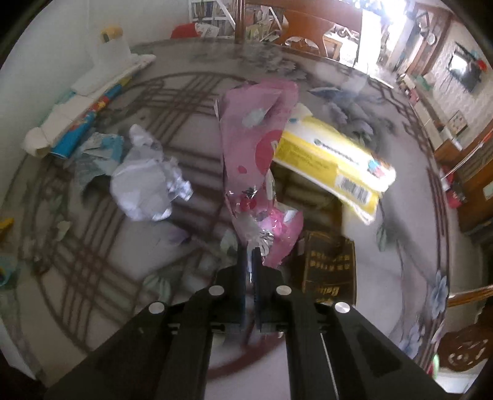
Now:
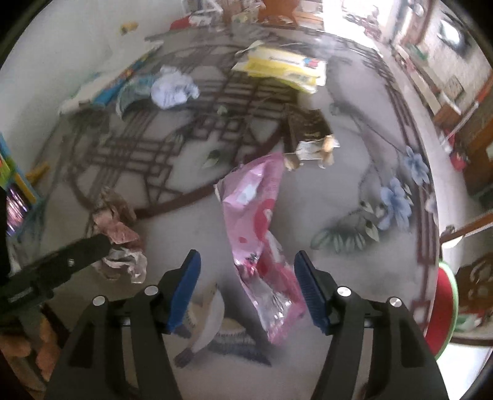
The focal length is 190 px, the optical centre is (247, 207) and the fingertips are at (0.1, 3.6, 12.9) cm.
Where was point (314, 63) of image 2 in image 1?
[382, 170]
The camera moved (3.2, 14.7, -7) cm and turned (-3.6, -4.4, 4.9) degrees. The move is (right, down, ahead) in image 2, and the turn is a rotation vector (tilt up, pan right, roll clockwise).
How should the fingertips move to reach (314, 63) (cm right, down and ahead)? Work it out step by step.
Same point in image 1: (382, 170)
Lens distortion: large, but it has little effect on this depth
With the camera's turn undone = (382, 170) rotated by (3.6, 4.4, -4.9) degrees = (403, 142)
Parallax in x = 403 - 314 = 89 px
Pixels from centre = 403 - 247 = 156 px
Depth = (focal length * move right - pixels from centre * move ahead) / parallax = (190 * 3.2 - 156 * (-7)) / 89 = (608 - (-1092)) / 89 = 1700 / 89 = 19.1 cm
Right of the camera ≈ 9.2 cm
Down from the camera ≈ -19.6 cm
From the fingertips = (right, down, depth) - fingertips = (9.2, -19.6, 19.1) - (0.1, 3.6, 12.9) = (9.1, -23.2, 6.2) cm
Between the fingers? no
